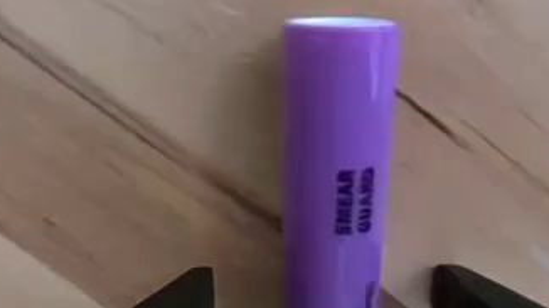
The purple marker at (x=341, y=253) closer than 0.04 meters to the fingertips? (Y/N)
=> Y
